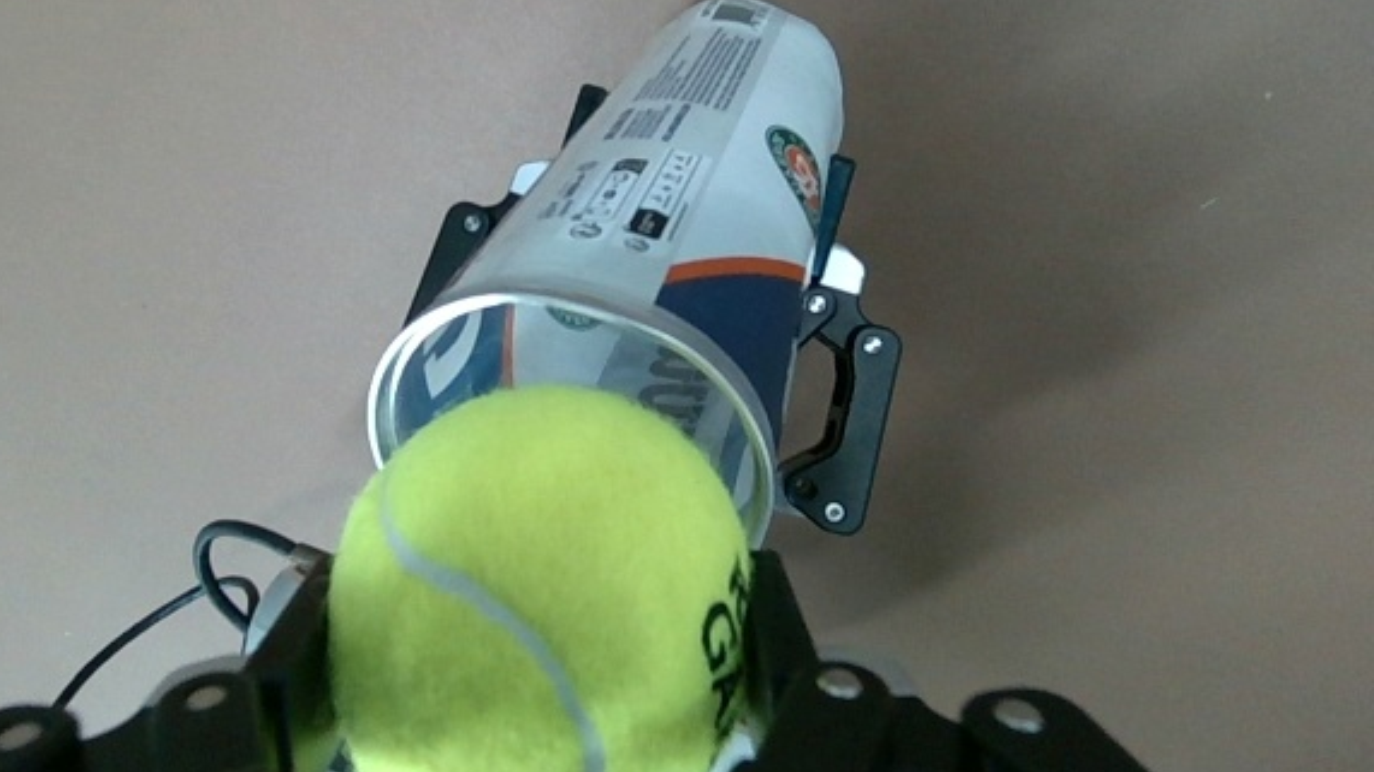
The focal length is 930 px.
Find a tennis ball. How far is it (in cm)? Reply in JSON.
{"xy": [537, 609], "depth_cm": 11.6}
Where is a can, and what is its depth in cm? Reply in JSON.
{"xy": [648, 270], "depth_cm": 16.8}
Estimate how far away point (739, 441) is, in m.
0.170
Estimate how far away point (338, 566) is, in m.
0.130
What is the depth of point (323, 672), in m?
0.130
